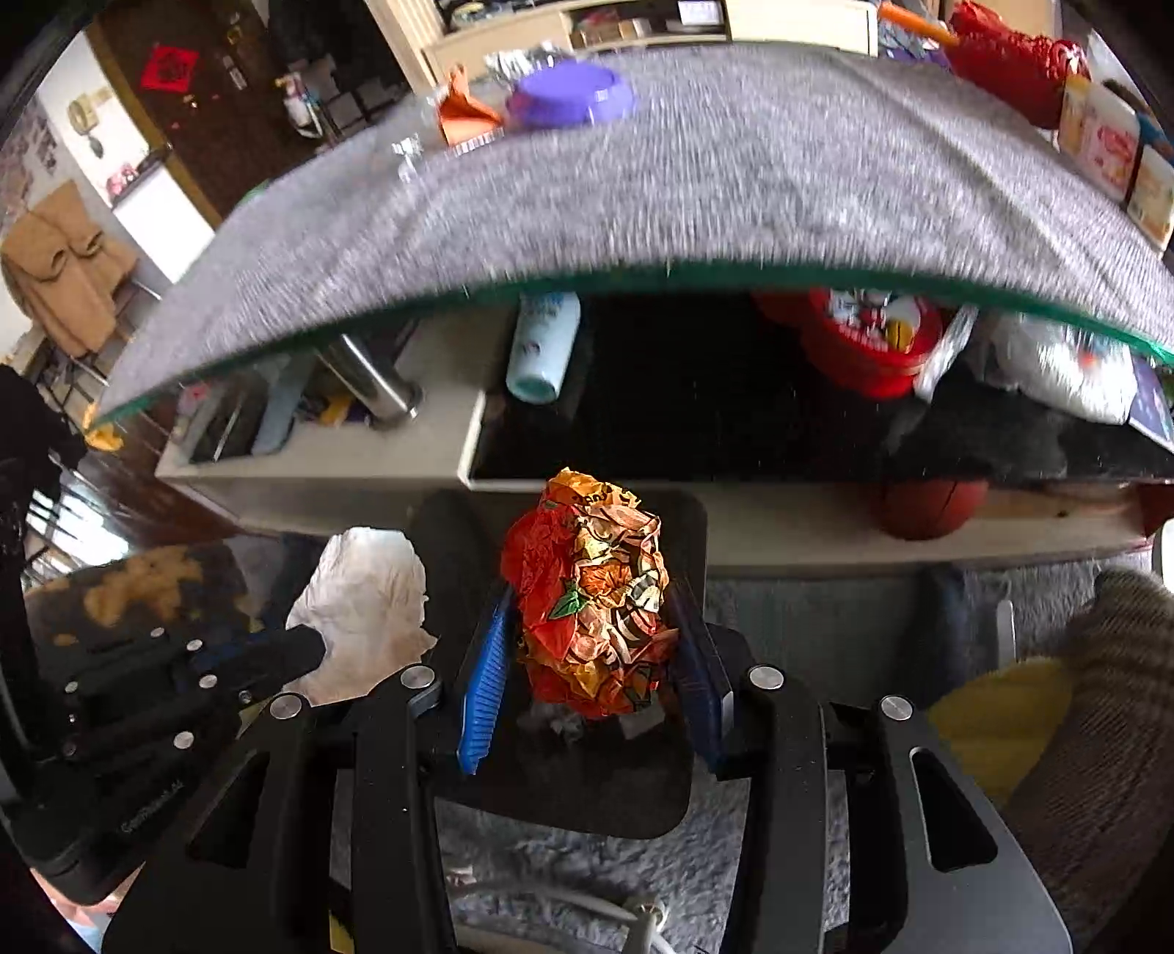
### If I want to set a napkin beside the purple lid at x=573, y=96 on the side facing the basketball at x=929, y=507, which side of the purple lid at x=573, y=96 is that in the image, right or left?
Right.

### Which side of the basketball at x=929, y=507, left or right as the camera sees it, would you poke so that it slides closer to the purple lid at x=573, y=96?
Right.

### In a horizontally flipped, selfie-style version of this photo, is the red tub at x=866, y=338 on the left or right?
Left.

